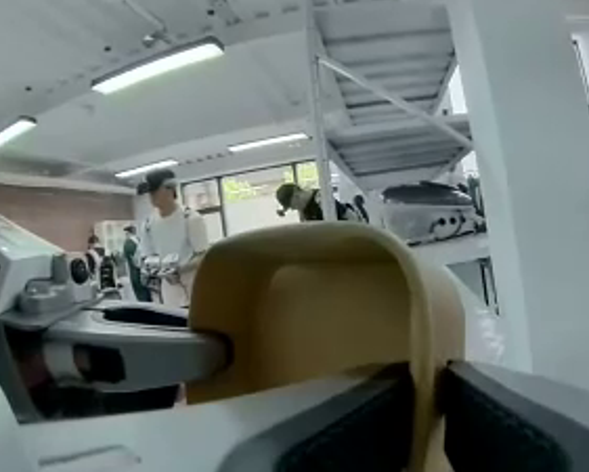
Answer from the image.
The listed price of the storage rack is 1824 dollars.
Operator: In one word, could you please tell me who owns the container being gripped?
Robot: Unknown
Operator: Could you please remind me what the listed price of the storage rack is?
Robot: The listed price of the storage rack is 1824 dollars.
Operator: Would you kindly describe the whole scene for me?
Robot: A gripper holds an open tan container close to the camera in a bright indoor workspace. Several people stand in the background near windows, and a tall metal rack rises on the right. Long light fixtures hang from the pale ceiling.
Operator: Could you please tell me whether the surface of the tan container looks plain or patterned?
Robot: The tan container looks plain, with no obvious pattern on it.
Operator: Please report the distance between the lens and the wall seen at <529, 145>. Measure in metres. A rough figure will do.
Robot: approx. 0.5 metres
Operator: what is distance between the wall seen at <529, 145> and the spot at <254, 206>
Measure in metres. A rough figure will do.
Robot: approx. 6.1 metres
